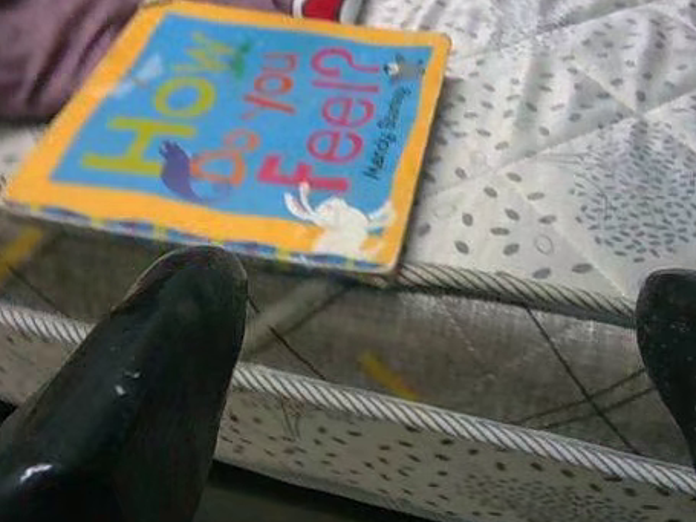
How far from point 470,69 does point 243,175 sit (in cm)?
16.6

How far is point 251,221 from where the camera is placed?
0.946 ft

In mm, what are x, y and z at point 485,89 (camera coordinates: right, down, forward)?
(82, -102, 364)

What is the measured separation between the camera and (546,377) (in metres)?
0.264

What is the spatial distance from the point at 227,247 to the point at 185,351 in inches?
8.19

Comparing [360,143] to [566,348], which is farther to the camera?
[360,143]

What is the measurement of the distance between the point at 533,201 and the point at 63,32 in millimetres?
280

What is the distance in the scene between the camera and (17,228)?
0.325 metres

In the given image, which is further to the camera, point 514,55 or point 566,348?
point 514,55

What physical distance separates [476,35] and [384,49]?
0.088 metres

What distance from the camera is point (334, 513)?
0.440 meters

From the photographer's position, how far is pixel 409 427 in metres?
0.305

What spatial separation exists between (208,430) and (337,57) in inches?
11.76

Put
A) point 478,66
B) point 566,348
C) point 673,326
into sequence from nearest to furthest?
point 673,326 → point 566,348 → point 478,66

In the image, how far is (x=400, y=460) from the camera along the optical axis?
34.0 centimetres

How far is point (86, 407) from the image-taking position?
0.063 meters

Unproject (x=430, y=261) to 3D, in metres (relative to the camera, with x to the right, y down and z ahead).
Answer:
(0.038, 0.000, 0.281)

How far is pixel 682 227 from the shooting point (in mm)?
278

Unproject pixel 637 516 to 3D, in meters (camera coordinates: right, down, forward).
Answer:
(0.145, 0.129, 0.302)

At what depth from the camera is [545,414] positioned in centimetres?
27.4

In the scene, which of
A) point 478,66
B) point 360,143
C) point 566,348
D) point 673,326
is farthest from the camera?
point 478,66

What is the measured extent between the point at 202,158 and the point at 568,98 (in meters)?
0.208

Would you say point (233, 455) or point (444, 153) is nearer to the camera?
point (444, 153)
